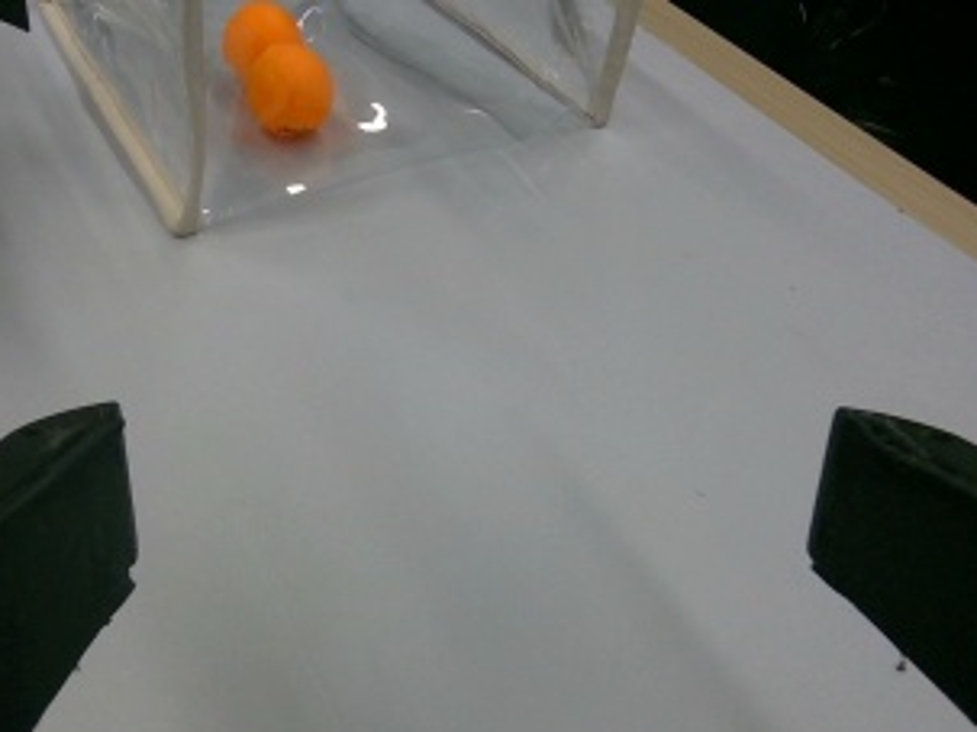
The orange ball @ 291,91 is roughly 3.8 cm across.
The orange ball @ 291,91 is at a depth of 31.1 cm.
